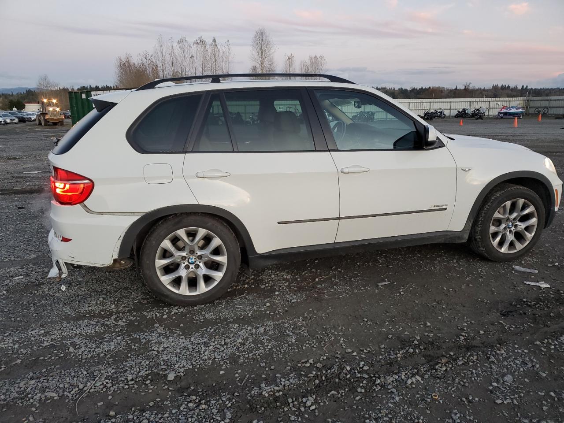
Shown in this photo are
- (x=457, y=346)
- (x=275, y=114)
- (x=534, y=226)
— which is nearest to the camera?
(x=457, y=346)

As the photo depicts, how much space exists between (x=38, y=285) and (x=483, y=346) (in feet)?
12.4

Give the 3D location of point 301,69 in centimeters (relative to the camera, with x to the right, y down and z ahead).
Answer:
(228, -1645, 4844)

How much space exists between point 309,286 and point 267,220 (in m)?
0.81

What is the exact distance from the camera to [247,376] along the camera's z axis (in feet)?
8.45

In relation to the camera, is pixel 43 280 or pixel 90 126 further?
pixel 43 280

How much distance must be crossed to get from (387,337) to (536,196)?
2.43 metres

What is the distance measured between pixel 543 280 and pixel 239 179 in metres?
2.94

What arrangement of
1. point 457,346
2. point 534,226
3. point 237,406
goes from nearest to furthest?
point 237,406
point 457,346
point 534,226

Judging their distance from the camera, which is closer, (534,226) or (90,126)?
(90,126)

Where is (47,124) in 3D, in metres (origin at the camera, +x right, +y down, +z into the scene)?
(-23.02, -8.55, 41.00)

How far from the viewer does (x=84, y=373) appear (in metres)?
2.62

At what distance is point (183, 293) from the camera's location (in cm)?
344

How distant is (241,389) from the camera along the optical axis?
246 cm

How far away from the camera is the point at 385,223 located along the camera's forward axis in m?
3.77

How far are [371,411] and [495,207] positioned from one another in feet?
8.75

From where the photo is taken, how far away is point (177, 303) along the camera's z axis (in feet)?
11.3

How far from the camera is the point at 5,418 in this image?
2.23 metres

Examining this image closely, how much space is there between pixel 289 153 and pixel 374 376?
183cm

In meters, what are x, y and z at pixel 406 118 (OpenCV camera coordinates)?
(1.14, -0.85, 3.84)

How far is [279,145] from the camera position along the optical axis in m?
3.51

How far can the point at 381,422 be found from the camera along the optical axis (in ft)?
7.18

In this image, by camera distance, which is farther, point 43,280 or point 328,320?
point 43,280
